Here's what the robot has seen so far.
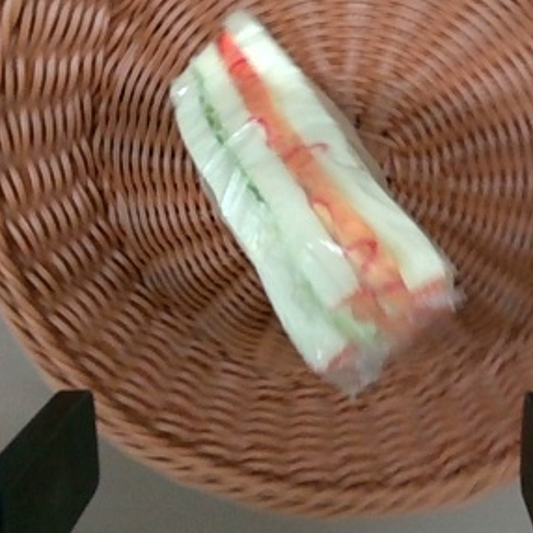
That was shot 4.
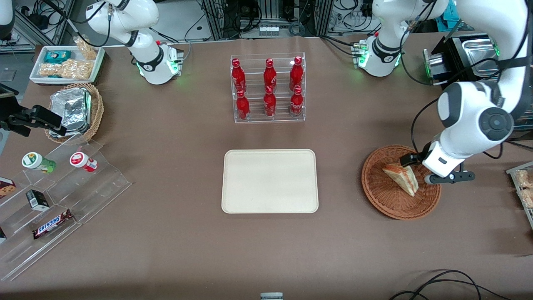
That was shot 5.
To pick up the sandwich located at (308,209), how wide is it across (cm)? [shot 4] Approximately 5.1 centimeters.
